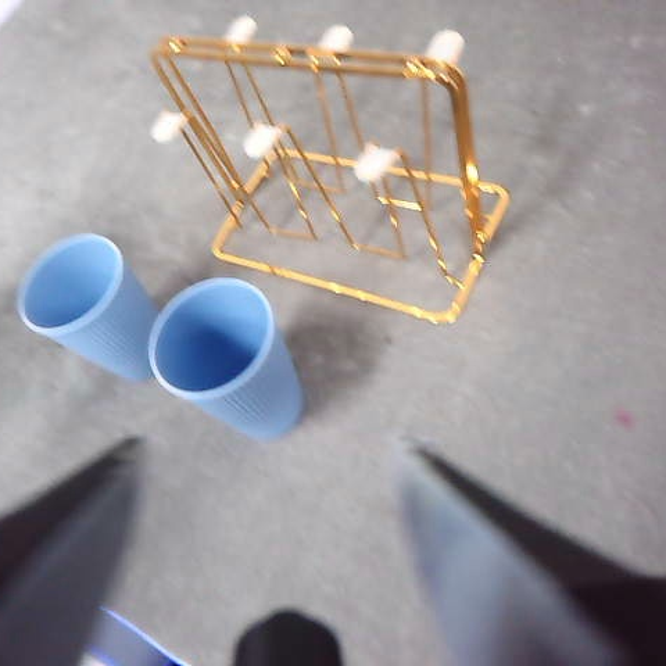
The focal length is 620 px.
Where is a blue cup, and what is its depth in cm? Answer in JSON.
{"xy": [218, 350], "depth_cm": 44.9}
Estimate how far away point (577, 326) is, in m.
0.42
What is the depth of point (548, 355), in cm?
41.8
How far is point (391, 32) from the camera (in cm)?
63.2
